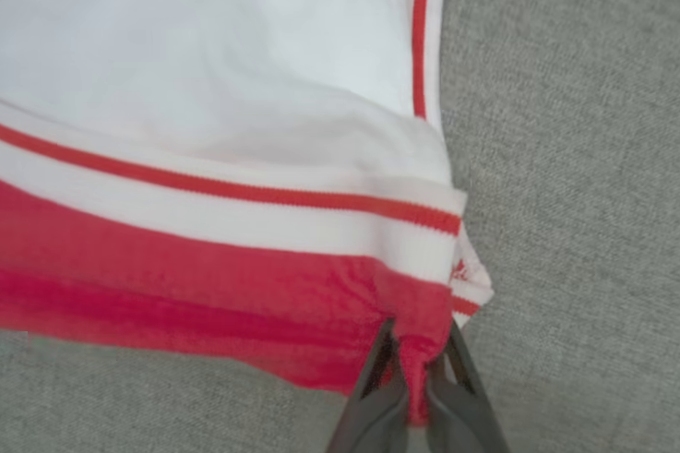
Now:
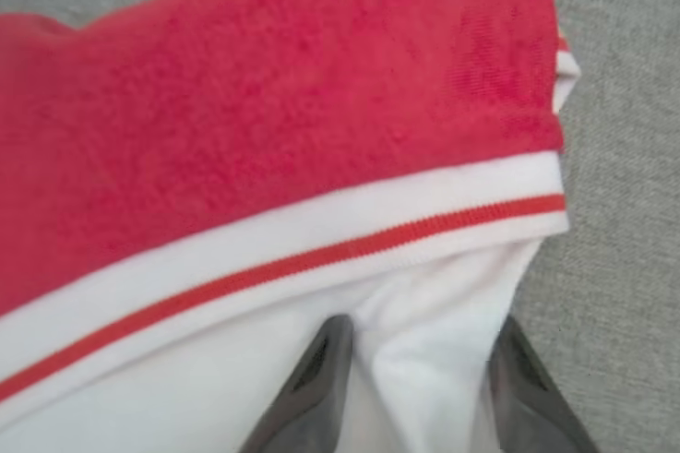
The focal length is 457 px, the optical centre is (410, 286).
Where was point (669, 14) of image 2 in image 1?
out of view
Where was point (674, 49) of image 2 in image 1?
out of view
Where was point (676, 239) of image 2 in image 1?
out of view
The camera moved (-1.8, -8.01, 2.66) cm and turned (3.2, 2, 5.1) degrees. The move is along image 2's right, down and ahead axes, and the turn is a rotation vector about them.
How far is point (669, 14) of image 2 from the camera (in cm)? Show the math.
In image 1: out of view, so can't triangulate
Estimated depth ~ 11.3 cm
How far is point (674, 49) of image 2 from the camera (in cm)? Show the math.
In image 1: out of view, so can't triangulate
Estimated depth ~ 11.2 cm
